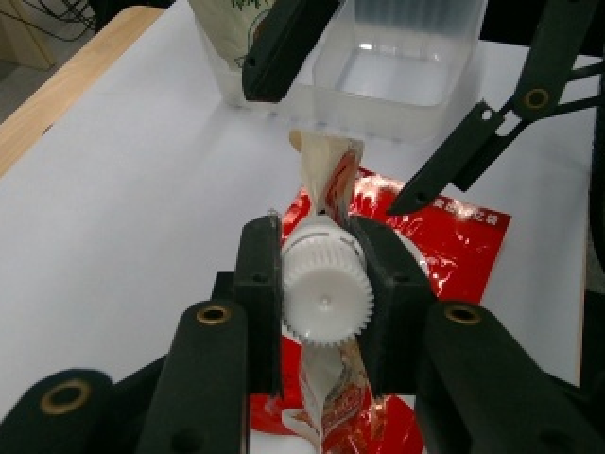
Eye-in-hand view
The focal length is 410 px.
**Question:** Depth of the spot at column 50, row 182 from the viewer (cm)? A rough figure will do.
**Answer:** I'd say 37 centimeters.

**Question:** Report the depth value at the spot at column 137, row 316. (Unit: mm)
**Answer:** Roughly 296 millimeters from the viewpoint.

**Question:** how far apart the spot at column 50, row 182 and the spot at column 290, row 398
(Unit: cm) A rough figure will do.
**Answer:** About 30 centimeters apart.

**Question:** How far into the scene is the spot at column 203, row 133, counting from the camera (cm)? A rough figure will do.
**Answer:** It's about 39 centimeters away.

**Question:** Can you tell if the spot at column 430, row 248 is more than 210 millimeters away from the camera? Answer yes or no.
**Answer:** Yes.

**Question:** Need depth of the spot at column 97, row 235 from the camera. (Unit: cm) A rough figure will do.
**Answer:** 34 centimeters from the camera.

